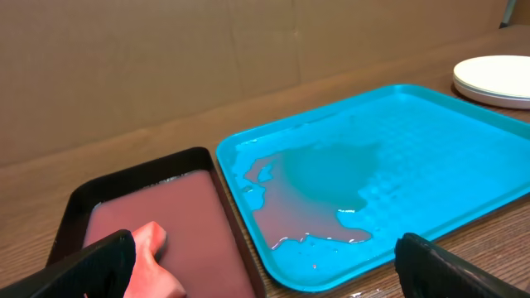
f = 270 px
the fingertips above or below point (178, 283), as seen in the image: above
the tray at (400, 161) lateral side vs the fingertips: right
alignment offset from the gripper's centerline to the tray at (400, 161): 185 mm right, then 104 mm down
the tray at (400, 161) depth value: 368 mm
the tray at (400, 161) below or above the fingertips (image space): above
